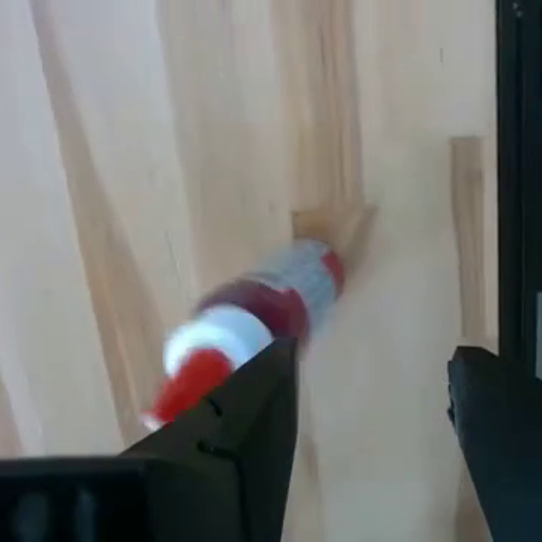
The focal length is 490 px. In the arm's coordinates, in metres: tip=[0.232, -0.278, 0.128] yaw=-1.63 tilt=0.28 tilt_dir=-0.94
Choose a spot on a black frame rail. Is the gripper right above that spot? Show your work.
Black frame rail: pixel (521, 179)
Spot straight below the gripper: (318, 292)
Error right in the image ≈ 0.106 m
Error up in the image ≈ 0.042 m
Image right, in the arm's axes = (cos(yaw), sin(yaw)) = (cos(-1.63), sin(-1.63)) = (-0.059, -0.998)
Image up, in the arm's axes = (-sin(yaw), cos(yaw)) = (0.998, -0.059)
Move = error right · image right + error up · image up = 0.106 · (-0.059, -0.998) + 0.042 · (0.998, -0.059) = (0.036, -0.108) m
New position = tip + move = (0.232, -0.278) + (0.036, -0.108) = (0.268, -0.386) m
Distance to move = √(0.036² + (-0.108)²) = 0.114 m
Lined up (within 0.02 m)? 0.114 ≥ 0.02, so no
